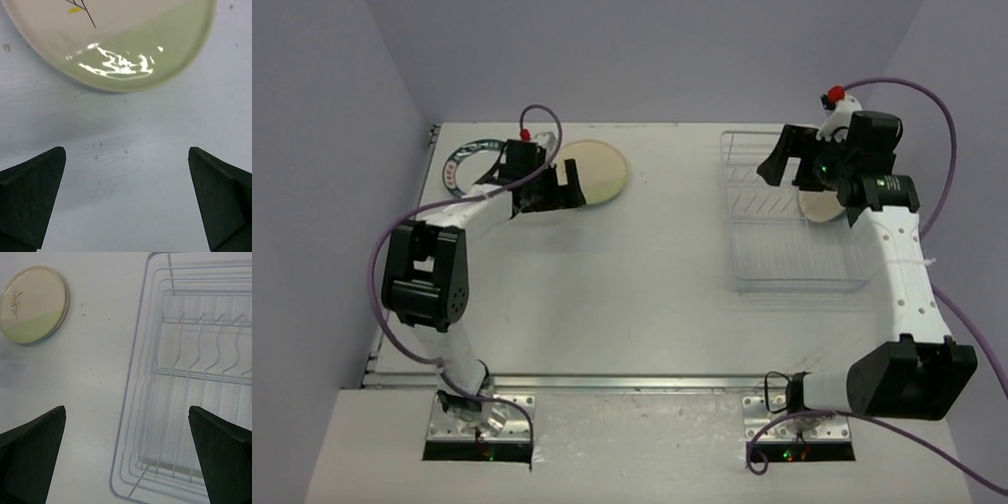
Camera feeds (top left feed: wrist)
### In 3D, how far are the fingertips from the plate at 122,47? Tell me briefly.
Measured from the fingertips, the plate at 122,47 is 4.2 in away.

